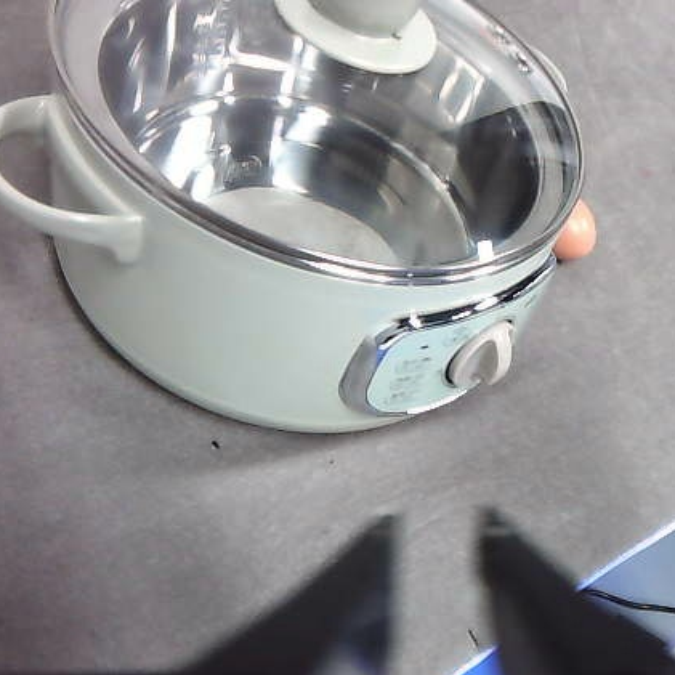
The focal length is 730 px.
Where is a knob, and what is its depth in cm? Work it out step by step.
Pixel: (480, 361)
Endpoints: (453, 382), (511, 340)
Size in pixels = √((511 − 453)² + (382 − 340)²) = 72 px
Actual size ≈ 3.3 cm
Depth = focal length × actual size / size in pixels = 730 × 3.3 / 72 = 33.5 cm
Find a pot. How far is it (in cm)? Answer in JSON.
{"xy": [311, 196], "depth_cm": 45.9}
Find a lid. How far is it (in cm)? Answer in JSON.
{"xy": [401, 161], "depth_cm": 43.8}
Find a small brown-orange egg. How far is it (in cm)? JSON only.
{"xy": [576, 241], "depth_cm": 52.6}
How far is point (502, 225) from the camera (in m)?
0.39
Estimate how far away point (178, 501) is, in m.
0.34
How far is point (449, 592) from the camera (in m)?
0.36
